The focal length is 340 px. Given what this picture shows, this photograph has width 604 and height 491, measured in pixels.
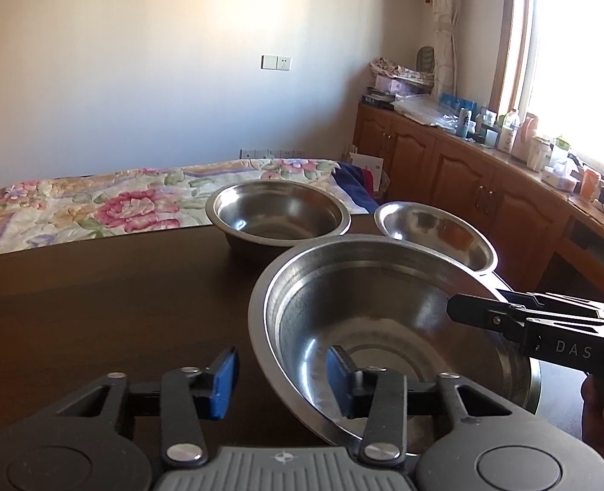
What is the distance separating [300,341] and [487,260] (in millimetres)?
219

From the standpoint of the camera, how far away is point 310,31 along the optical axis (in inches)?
68.44

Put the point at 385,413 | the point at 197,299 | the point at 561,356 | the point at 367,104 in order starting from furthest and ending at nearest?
1. the point at 367,104
2. the point at 197,299
3. the point at 561,356
4. the point at 385,413

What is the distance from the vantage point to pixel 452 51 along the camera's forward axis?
5.317 ft

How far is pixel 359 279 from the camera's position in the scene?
0.230 meters

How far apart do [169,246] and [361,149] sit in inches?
78.83

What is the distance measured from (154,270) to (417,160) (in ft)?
5.370

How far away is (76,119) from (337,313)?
6.500 ft

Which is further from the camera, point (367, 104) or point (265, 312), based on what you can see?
point (367, 104)

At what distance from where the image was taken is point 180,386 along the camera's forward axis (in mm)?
83

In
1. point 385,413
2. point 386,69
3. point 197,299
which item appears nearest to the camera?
point 385,413

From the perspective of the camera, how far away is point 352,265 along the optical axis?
23.0 cm

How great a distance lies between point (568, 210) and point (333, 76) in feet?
5.164

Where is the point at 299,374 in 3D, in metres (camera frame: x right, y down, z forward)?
(-0.001, 0.074, 0.183)

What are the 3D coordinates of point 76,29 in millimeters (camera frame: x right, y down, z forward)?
(-1192, -1230, 1229)

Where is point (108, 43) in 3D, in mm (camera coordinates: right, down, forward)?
(-1022, -1141, 1361)

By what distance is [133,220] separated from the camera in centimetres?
86.5

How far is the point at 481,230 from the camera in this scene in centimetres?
130.4

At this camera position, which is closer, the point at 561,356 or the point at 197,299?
the point at 561,356

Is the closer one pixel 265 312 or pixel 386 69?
pixel 265 312

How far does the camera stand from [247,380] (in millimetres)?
192

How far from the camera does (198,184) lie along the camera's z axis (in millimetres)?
1122

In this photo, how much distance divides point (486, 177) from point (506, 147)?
1.037ft
